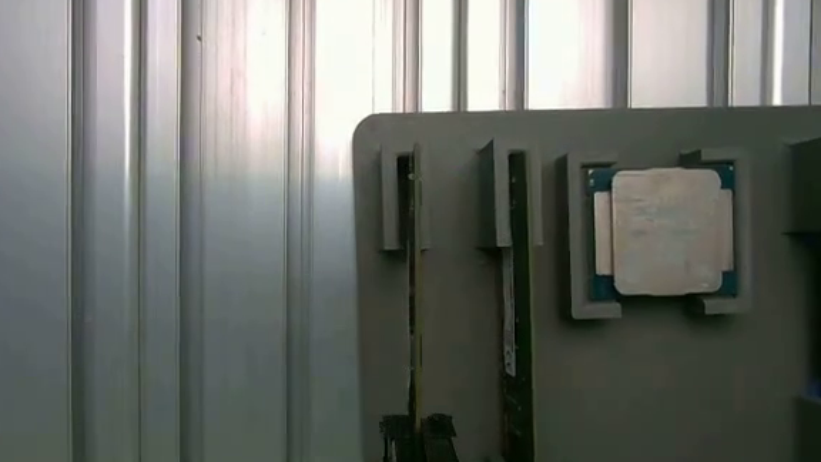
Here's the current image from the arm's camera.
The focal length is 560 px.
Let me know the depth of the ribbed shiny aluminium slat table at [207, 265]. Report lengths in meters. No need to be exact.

Measured from the camera, the ribbed shiny aluminium slat table at [207, 265] is 0.21 meters away.

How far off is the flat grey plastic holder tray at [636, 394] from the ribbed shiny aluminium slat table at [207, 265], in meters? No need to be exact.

Taking depth into account, the ribbed shiny aluminium slat table at [207, 265] and the flat grey plastic holder tray at [636, 394] are 0.16 meters apart.

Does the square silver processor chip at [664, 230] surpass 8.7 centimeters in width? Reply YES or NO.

NO.

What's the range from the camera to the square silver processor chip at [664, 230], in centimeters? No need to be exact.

From the lens, the square silver processor chip at [664, 230] is about 19 centimeters away.

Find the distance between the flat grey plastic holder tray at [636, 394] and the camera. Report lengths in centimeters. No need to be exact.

The estimated depth of the flat grey plastic holder tray at [636, 394] from the camera is 20 centimeters.

